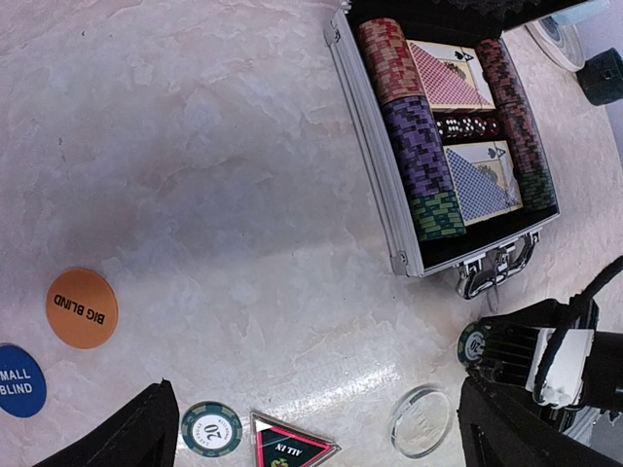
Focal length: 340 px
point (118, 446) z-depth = 6.1 cm
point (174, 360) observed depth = 19.0 cm
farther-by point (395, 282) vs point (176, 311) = 5.4 cm
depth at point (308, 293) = 22.4 cm
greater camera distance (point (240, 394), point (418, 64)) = point (418, 64)
